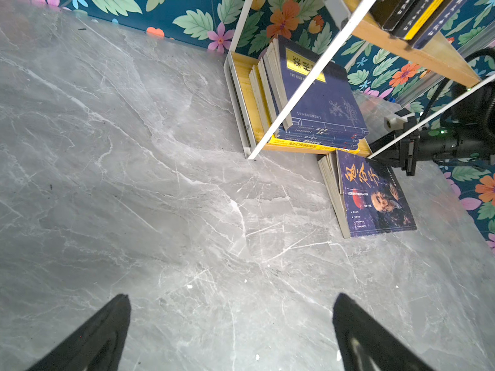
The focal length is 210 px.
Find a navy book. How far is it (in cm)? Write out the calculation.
Position in the image: (378, 209)
Edges: (368, 159), (383, 232)
Span in the image = sqrt((383 - 368)^2 + (232 - 159)^2) = 75 px
Actual span: about 14.5 cm
Distance from the camera = focal length * actual span / span in the image = 210 * 14.5 / 75 = 40.6 cm
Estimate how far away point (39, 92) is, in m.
0.256
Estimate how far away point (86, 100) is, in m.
0.276
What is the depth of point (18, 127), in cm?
23.1
